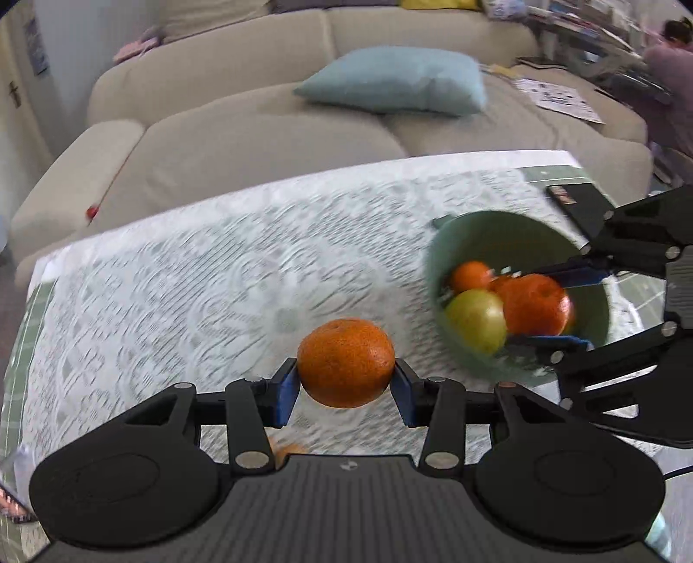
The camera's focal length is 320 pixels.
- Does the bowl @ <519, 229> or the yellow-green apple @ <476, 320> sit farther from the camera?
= bowl
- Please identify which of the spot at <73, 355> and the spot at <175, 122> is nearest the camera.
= spot at <73, 355>
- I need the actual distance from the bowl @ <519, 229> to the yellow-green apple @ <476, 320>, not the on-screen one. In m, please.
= 0.138
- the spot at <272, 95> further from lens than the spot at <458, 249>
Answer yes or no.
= yes
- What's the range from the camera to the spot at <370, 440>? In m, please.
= 0.269
